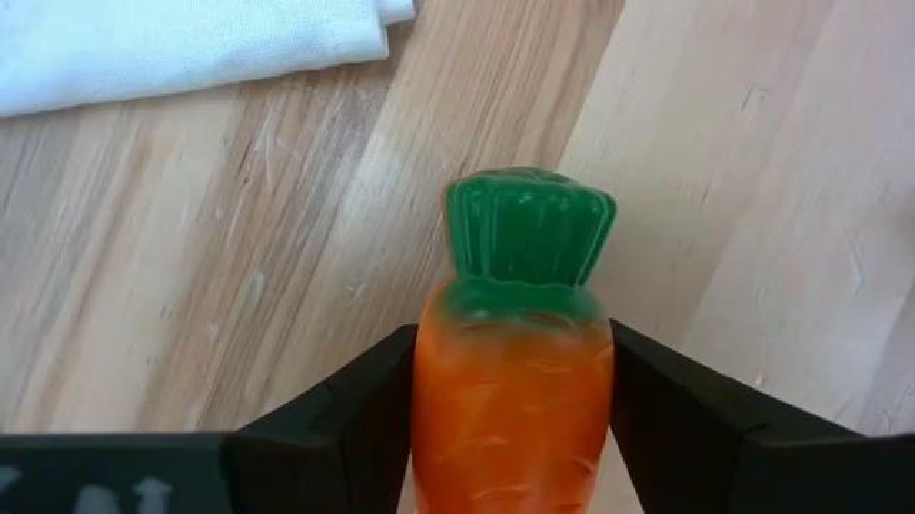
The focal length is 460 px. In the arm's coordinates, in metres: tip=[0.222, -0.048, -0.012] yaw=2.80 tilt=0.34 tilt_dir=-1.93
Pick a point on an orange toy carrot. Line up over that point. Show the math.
Orange toy carrot: pixel (513, 386)
Going straight down, the gripper lands at: (504, 342)
Gap right in the picture ≈ -0.001 m
Gap up in the picture ≈ -0.003 m
Picture right, in the arm's axes = (cos(yaw), sin(yaw)) = (cos(2.80), sin(2.80)) = (-0.942, 0.335)
Picture up, in the arm's axes = (-sin(yaw), cos(yaw)) = (-0.335, -0.942)
Move = gap right × picture right + gap up × picture up = -0.001 × (-0.942, 0.335) + (-0.003) × (-0.335, -0.942) = (0.002, 0.002) m
New position = tip + move = (0.222, -0.048) + (0.002, 0.002) = (0.224, -0.046) m
Length of the move = √(0.002² + 0.002²) = 0.003 m
Already lined up (within 0.02 m)? 0.003 < 0.02, so yes
